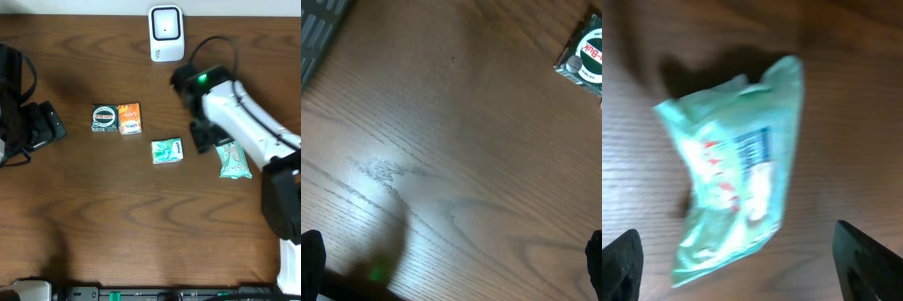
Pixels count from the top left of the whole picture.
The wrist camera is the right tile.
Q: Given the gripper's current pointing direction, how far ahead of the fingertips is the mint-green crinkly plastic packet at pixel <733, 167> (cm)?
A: 4.1
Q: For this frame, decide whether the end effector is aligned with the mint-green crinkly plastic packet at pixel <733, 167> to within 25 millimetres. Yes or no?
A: Yes
